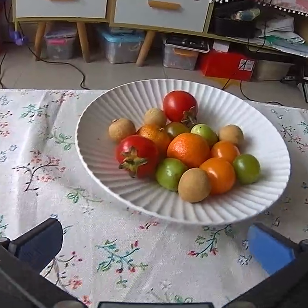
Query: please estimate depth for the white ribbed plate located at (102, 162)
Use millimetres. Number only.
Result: 245
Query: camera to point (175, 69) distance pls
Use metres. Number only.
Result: 1.212
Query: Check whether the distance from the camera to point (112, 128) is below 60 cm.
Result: Yes
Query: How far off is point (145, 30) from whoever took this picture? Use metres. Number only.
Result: 1.142
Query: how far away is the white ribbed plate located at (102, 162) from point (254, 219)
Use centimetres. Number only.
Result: 14.8
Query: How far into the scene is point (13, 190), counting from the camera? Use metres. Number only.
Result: 0.246
